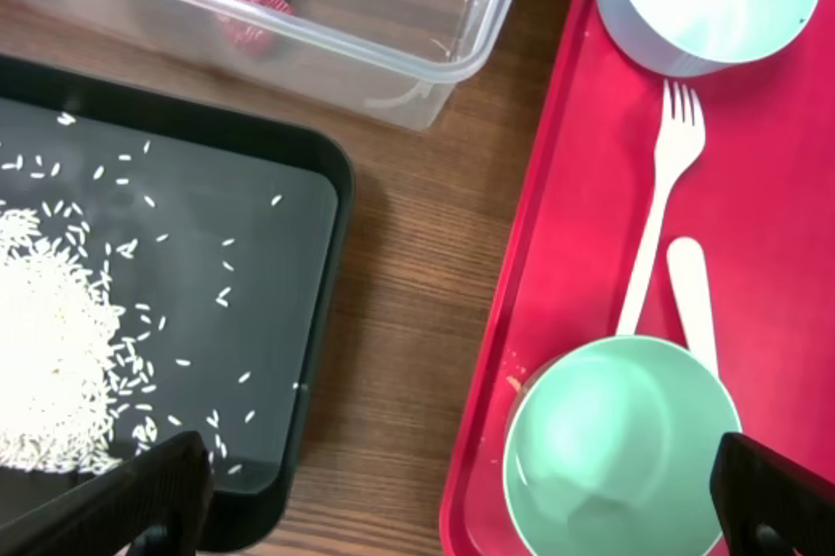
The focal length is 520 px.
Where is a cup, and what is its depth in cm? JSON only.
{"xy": [691, 31], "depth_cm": 30.5}
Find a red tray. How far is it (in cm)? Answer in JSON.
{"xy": [822, 202], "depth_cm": 32.0}
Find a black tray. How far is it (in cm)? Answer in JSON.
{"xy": [228, 159], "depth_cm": 26.0}
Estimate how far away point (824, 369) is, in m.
0.315
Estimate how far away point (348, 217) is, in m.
0.236
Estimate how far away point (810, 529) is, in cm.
6.9
